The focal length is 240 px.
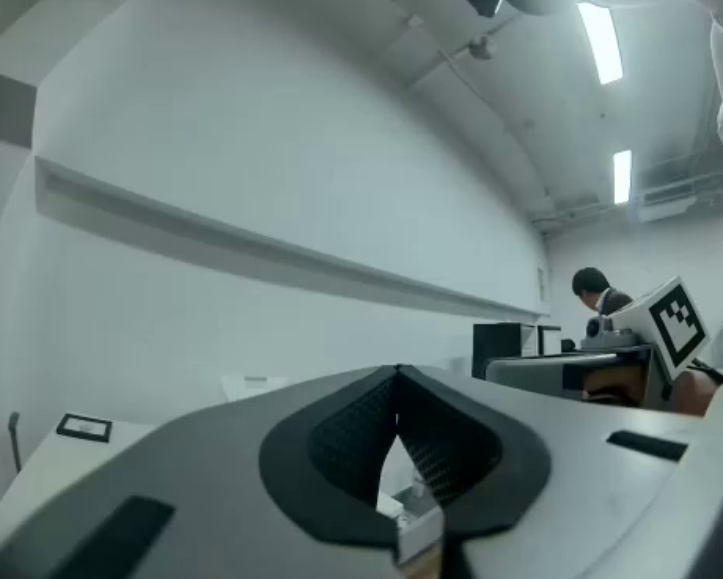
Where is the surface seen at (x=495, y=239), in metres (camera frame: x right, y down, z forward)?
(1.264, -0.439, 1.976)

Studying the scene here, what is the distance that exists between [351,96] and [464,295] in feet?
5.015

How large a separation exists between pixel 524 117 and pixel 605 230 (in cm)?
239.1

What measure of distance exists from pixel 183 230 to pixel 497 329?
171.4 cm

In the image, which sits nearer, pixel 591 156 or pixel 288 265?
pixel 288 265

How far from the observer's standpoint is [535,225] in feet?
9.334

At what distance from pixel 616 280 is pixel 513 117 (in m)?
2.759

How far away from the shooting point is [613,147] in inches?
52.91

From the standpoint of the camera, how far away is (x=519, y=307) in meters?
2.183

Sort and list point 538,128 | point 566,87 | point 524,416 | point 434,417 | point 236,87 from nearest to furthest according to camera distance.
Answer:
point 524,416 → point 434,417 → point 236,87 → point 566,87 → point 538,128

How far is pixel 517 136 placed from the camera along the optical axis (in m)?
1.673

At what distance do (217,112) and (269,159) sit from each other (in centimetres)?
29.8

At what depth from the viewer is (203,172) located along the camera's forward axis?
2.398 ft

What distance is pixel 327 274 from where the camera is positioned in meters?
1.174

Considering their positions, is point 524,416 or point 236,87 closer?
point 524,416

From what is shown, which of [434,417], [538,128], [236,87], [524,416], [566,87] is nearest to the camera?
[524,416]

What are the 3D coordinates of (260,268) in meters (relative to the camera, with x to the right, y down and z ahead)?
(-0.434, -0.081, 0.999)

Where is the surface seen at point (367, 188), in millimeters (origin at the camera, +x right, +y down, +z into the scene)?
(19, -519, 1149)

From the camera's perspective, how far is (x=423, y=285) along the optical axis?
1424 mm

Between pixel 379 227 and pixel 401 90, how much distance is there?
1.193 m

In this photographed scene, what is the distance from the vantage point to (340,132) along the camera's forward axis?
3.498 feet

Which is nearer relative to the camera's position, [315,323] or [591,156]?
[315,323]

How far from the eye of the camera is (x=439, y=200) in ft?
4.930
